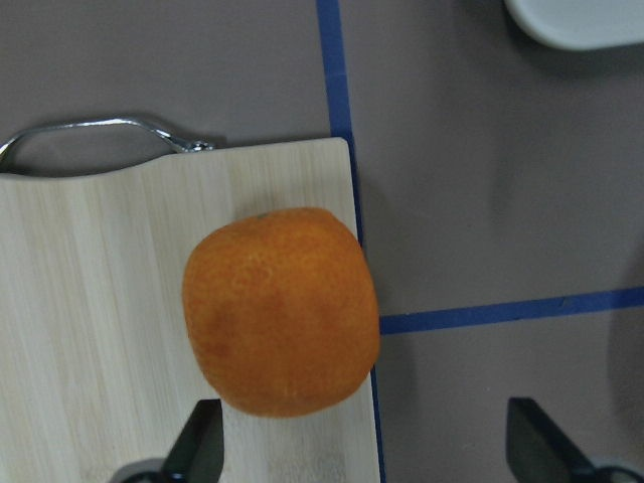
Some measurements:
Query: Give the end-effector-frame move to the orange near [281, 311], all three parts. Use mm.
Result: 26 millimeters left, 37 millimeters up and 9 millimeters back
